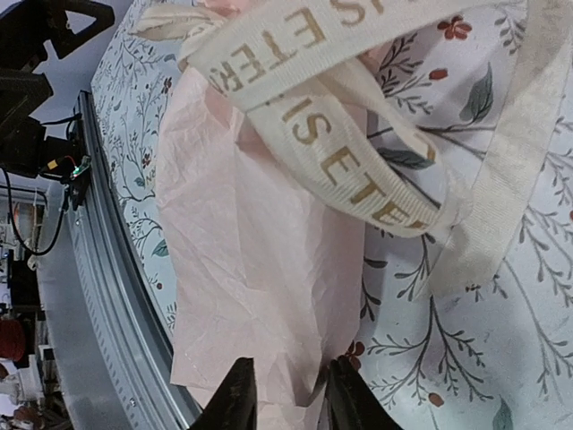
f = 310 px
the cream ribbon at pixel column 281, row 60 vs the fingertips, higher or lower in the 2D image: higher
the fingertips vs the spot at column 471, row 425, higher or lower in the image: higher
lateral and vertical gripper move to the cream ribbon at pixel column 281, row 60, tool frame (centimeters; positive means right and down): (-0.3, -9.2)
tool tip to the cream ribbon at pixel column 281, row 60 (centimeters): 9.4
